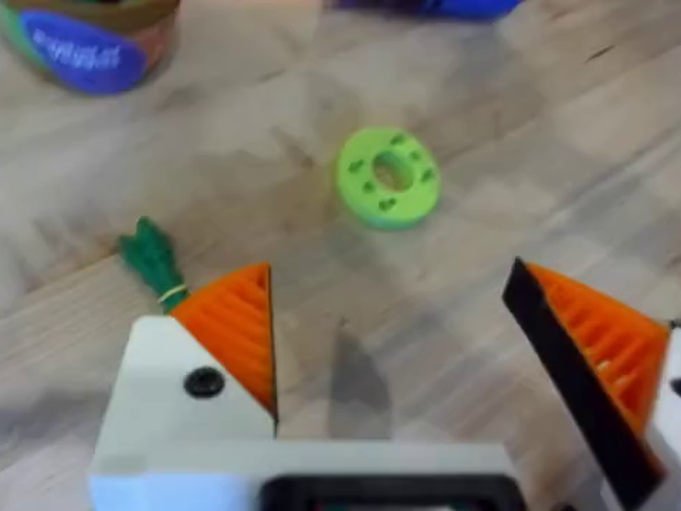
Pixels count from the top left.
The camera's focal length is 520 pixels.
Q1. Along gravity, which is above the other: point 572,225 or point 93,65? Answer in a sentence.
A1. Of point 572,225 and point 93,65, point 93,65 is higher.

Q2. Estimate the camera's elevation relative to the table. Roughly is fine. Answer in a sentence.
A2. The camera is 35 cm above the table.

